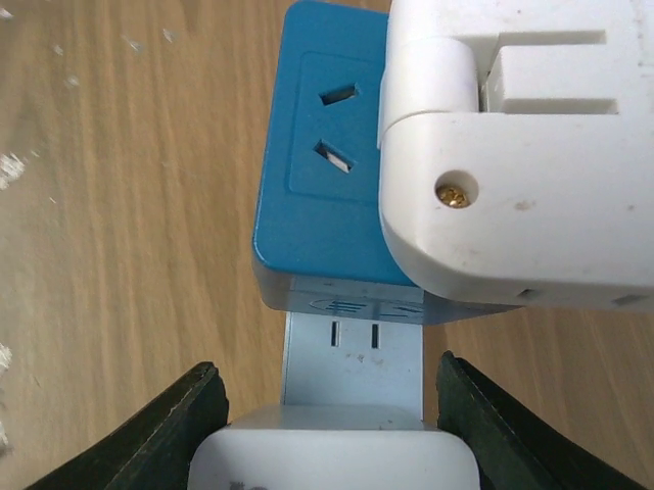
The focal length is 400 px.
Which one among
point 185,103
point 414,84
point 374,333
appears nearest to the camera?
point 414,84

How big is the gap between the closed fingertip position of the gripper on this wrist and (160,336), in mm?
74

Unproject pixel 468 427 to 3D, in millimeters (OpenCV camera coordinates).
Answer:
(26, 34, 75)

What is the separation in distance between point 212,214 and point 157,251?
0.024 meters

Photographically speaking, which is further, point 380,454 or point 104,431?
point 104,431

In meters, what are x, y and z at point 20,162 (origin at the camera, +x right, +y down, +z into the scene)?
(-0.113, -0.031, 0.146)

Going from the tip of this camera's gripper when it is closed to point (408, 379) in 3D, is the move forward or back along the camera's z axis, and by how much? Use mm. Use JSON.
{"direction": "forward", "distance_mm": 23}

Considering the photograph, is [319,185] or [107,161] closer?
[319,185]

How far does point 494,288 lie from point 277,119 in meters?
0.049

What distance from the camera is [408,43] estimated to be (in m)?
0.064

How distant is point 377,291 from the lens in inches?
2.94

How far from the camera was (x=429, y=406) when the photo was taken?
149 millimetres

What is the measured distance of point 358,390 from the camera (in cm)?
11.6

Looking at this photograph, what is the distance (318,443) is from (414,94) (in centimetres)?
6.1

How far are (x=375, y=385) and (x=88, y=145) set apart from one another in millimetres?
137

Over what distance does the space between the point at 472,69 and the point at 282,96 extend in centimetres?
3.5

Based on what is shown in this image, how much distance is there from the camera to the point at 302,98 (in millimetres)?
76

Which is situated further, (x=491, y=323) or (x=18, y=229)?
(x=491, y=323)

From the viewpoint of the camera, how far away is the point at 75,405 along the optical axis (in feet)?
0.427

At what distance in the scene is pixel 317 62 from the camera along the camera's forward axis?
0.258ft

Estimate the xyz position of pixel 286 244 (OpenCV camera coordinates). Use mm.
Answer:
(-7, 0, 68)

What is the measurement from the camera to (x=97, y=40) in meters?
0.163

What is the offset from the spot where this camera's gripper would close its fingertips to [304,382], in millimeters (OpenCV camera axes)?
(-8, 6, 19)

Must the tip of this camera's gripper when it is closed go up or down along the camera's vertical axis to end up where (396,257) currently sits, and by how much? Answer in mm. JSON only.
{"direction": "up", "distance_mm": 31}

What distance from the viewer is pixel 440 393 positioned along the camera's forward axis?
0.092m

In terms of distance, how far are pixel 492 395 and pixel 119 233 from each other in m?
0.134

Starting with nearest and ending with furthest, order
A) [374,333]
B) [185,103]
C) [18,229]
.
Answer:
1. [374,333]
2. [18,229]
3. [185,103]
